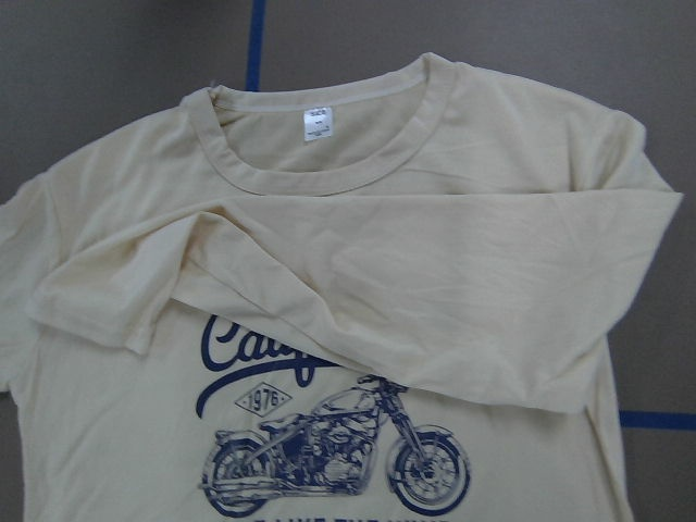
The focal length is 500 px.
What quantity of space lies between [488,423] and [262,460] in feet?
0.489

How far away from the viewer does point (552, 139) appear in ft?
1.120

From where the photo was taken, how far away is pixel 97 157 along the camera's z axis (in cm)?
38.3

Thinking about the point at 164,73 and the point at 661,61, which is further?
the point at 164,73

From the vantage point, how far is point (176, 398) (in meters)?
0.344

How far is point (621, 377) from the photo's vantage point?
0.315 metres

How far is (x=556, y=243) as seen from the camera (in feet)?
1.051

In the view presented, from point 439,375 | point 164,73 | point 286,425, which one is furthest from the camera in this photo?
point 164,73

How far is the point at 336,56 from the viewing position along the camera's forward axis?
14.68 inches

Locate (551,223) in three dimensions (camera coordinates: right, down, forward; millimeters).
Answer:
(130, -23, 323)

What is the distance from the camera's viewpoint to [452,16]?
366 millimetres

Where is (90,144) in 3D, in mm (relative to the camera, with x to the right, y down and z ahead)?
(-199, -89, 387)

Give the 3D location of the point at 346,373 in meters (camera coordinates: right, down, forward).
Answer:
(-0.002, 0.076, 0.333)

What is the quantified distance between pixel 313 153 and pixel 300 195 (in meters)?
0.032

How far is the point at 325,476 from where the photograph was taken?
12.84 inches

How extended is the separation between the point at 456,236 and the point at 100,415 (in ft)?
0.901

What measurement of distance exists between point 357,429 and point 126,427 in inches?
6.28

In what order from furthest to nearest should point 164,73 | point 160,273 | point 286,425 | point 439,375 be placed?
point 164,73
point 160,273
point 286,425
point 439,375

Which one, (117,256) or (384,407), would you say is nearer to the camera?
(384,407)

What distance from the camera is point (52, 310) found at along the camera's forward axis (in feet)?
1.174

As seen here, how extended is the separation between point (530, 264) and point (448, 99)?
5.11 inches

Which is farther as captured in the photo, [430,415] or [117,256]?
[117,256]

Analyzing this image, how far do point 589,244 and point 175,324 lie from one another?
27.9cm
